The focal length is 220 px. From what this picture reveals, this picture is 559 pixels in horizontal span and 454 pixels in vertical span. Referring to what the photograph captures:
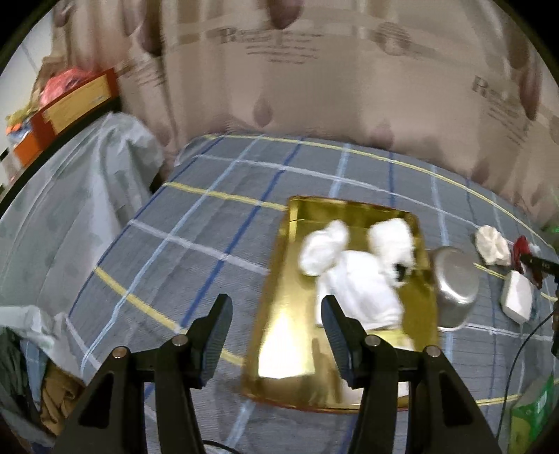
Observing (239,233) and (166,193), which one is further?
(166,193)

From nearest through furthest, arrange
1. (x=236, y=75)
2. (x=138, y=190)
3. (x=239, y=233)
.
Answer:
(x=239, y=233) < (x=236, y=75) < (x=138, y=190)

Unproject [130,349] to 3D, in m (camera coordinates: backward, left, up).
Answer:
(-0.191, 0.176, -0.132)

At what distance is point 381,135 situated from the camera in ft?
1.270

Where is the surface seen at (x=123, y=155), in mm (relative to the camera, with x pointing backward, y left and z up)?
(-572, 540, 303)

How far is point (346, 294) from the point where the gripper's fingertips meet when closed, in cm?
9.6

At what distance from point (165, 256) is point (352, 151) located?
419 millimetres

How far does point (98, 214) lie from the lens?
0.535m

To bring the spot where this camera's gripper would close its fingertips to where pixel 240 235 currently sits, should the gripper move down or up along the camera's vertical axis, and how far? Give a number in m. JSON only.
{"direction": "up", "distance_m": 0.043}

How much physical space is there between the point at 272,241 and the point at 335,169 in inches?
8.24

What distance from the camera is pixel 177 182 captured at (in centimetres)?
39.2

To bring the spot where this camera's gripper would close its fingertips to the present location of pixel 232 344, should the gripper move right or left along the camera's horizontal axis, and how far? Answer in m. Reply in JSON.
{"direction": "left", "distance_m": 0.045}

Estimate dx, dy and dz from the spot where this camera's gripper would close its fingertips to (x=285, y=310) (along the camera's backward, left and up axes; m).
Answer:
(-0.094, -0.011, -0.042)

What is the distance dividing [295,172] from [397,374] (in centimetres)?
37.4

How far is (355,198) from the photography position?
0.335 m

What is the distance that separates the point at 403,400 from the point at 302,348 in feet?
0.405

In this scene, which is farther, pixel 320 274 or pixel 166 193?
pixel 166 193

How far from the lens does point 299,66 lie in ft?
1.083

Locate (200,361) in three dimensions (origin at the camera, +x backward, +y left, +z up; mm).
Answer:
(-67, 28, -45)

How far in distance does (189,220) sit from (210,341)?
27.7cm

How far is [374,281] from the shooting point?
0.640ft

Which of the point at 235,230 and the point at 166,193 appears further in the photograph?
the point at 166,193

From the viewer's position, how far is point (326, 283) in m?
0.218

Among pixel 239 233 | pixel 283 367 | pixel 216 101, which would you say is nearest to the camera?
pixel 283 367

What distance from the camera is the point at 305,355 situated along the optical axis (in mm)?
194

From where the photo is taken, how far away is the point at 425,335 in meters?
0.169

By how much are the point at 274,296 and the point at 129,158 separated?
2.415 feet
